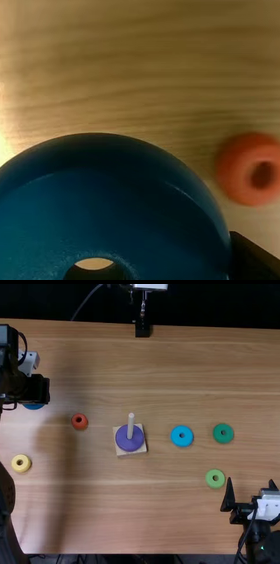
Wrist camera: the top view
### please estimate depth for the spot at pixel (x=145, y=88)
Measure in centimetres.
18.9 centimetres

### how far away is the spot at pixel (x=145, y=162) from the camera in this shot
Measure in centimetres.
7.2 centimetres

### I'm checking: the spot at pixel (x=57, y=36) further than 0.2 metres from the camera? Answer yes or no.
No

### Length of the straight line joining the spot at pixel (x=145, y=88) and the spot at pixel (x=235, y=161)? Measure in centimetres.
6.3 centimetres

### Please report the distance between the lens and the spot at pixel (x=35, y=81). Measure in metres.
0.173 metres

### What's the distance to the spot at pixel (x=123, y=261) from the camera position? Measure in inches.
2.9 inches

